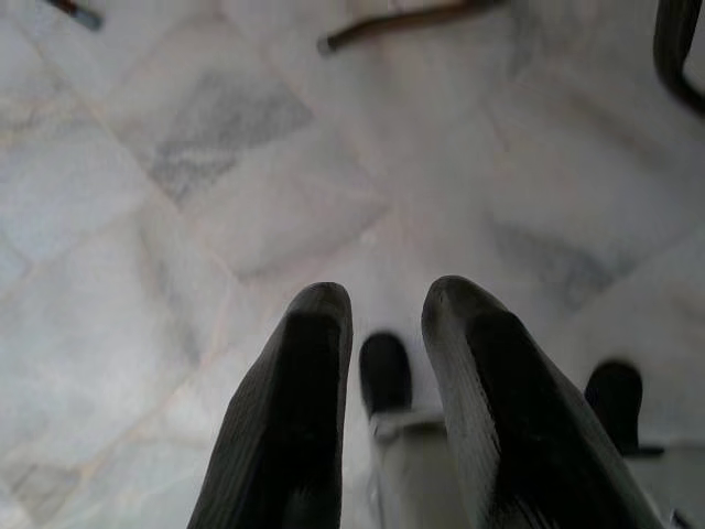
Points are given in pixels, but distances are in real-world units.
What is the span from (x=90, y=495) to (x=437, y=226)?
633mm

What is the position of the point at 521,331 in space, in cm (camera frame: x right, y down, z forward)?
(2.6, 1.0, 7.2)

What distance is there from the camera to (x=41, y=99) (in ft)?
2.314

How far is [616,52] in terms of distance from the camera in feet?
2.410

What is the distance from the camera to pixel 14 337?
672 millimetres

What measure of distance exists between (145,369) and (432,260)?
1.465ft

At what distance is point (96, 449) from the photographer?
651 millimetres

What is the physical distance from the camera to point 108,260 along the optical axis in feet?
2.209

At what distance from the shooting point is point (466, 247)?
2.123ft

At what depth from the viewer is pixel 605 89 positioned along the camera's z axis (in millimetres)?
725

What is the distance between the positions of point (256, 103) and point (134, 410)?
19.27 inches

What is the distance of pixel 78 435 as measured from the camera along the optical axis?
0.654 m

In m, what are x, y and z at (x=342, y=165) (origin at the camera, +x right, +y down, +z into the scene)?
(-0.023, -0.151, 0.664)

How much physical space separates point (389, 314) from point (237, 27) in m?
0.503

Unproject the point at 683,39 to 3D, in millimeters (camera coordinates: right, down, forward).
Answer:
(383, -270, 527)

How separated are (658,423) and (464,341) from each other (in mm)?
712

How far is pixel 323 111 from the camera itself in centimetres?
67.3

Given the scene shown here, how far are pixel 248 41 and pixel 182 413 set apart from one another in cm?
57.0
